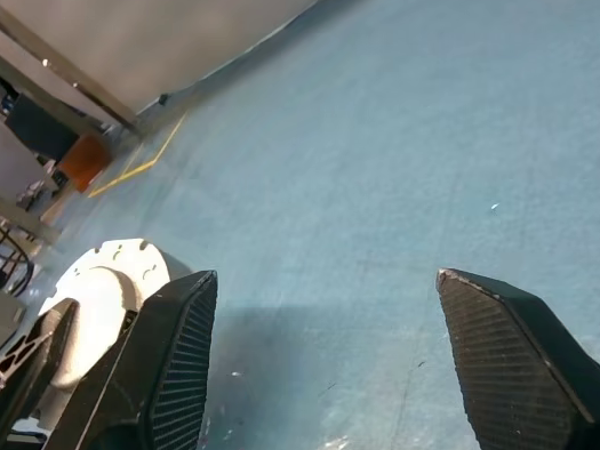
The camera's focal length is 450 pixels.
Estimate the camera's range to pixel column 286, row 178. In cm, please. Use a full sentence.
The distance from the camera to pixel column 286, row 178 is 35.3 centimetres.
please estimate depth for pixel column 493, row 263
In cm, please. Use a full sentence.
From the lens, pixel column 493, row 263 is about 19.5 centimetres away.
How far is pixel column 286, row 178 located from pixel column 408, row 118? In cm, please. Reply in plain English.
Straight-line distance, pixel column 286, row 178 to pixel column 408, row 118: 10.2 centimetres.
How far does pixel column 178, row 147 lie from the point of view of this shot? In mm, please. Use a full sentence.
Pixel column 178, row 147 has a depth from the camera of 590 millimetres.
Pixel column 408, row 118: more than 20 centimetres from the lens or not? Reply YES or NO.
YES
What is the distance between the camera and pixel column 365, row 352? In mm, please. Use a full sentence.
From where the picture was taken, pixel column 365, row 352 is about 204 millimetres away.
